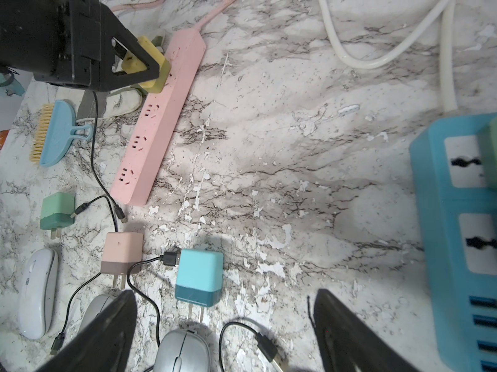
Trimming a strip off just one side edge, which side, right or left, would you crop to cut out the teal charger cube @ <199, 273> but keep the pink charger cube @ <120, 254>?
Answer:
right
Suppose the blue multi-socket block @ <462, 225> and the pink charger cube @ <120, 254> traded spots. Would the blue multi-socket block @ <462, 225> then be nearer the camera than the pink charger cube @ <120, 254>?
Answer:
no
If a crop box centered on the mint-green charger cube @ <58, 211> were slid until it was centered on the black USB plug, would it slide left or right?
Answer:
right
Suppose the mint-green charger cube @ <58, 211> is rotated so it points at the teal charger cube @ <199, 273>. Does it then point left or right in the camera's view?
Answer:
right
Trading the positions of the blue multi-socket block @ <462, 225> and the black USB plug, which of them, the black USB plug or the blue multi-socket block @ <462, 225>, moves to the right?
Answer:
the black USB plug
